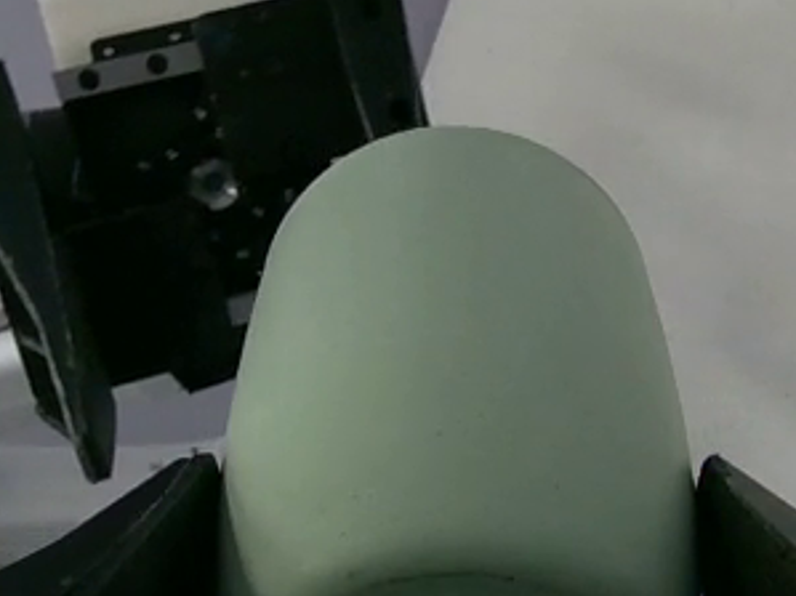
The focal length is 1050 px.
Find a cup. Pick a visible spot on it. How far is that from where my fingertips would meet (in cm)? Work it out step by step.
Where the fingertips would meet: at (455, 419), depth ≈ 14.9 cm
Cup: at (459, 408), depth ≈ 11.9 cm
Forward = object depth - fingertip depth = 11.9 - 14.9 = -3.0 cm
Right of the fingertips ≈ 0.1 cm
Down from the fingertips ≈ -0.5 cm
Total distance = √(forward² + right² + down²) = √((-3.0)² + 0.1² + (-0.5)²) = 3.0 cm
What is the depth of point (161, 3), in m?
0.304
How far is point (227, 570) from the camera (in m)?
0.119
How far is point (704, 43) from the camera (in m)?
0.574
